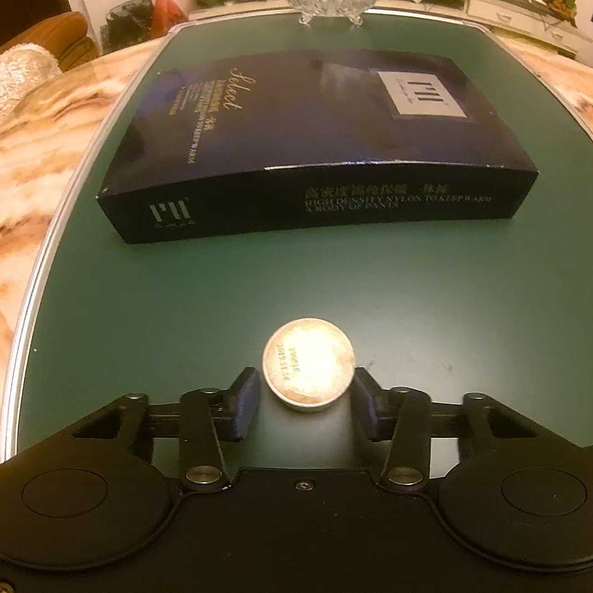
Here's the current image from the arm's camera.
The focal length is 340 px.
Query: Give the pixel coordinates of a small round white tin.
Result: (308,363)
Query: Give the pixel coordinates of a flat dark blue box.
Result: (318,151)
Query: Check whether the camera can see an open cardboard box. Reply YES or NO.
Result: NO
